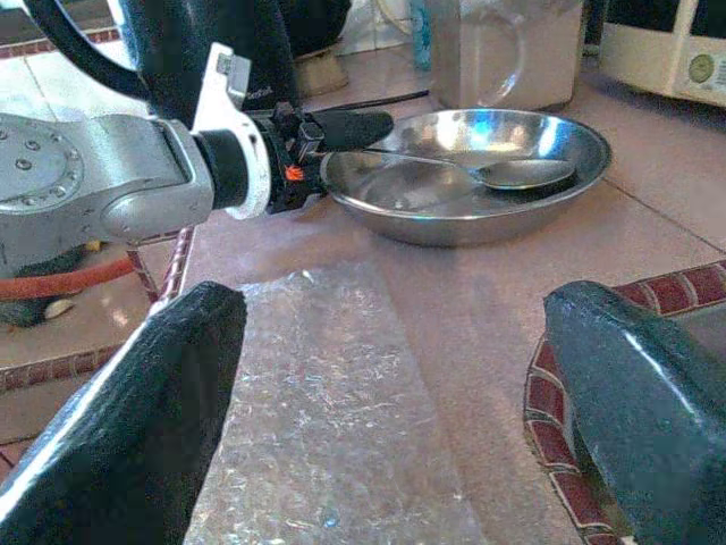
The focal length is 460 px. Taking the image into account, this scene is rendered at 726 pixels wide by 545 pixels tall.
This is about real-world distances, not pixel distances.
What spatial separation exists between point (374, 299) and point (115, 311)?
0.353 meters

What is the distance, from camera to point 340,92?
60.5 centimetres

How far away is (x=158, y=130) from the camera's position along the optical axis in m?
0.239

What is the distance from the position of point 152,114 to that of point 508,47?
335 mm

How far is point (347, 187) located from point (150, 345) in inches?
10.05

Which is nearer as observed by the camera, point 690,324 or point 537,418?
point 537,418

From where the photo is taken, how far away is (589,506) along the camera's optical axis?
5.36 inches

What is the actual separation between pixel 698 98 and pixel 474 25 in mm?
176

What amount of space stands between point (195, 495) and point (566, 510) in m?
0.120

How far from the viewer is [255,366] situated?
0.210 m

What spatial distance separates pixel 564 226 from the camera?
26.5 centimetres

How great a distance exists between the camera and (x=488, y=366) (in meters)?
0.189

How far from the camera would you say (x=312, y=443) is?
0.171 metres

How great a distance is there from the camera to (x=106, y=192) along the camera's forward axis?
0.209 metres

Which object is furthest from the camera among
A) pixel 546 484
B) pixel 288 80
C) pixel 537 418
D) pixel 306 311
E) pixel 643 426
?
pixel 288 80

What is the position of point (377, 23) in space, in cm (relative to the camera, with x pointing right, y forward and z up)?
(3.2, 80.6, 43.3)

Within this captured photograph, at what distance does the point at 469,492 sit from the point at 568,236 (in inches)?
6.45

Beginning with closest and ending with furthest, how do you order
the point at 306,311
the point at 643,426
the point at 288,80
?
the point at 643,426 < the point at 306,311 < the point at 288,80

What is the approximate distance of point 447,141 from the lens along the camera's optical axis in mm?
347

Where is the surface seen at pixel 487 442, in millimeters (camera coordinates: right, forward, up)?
(46, 161, -63)

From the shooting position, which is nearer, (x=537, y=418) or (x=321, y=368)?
(x=537, y=418)

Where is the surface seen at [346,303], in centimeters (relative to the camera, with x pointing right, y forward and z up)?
(-0.7, 23.6, -2.0)

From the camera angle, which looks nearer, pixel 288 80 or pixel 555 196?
pixel 555 196
